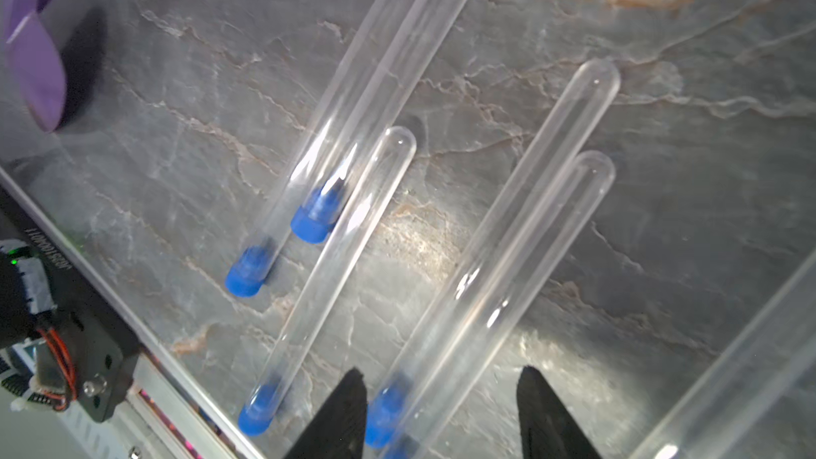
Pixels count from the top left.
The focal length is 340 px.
To center the test tube near [305, 210] on the gripper's axis, what sideways and vertical motion is required? Answer in cm. Return JSON. Count right and up as positive.
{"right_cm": -5.6, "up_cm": 2.2}
left or right of the jaws: the slanted tube near [392, 156]
Return JSON.
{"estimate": "left"}
Looking at the image, is the blue stopper near [252, 267] situated on the gripper's left or right? Return JSON.
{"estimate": "left"}
Up-down offset from the TCP line to the slanted tube near [392, 156], per the wrist camera? Answer in cm. Return JSON. Positive means up.
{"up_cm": 4.2}
In the approach direction, what's the distance between the fingertips and the blue stopper near [252, 267]? Answer in cm. Return JSON.
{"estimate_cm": 6.1}
In the direction the gripper is pointing, how far off is the test tube near [305, 210]? Answer in cm. Return JSON.
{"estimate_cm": 5.9}
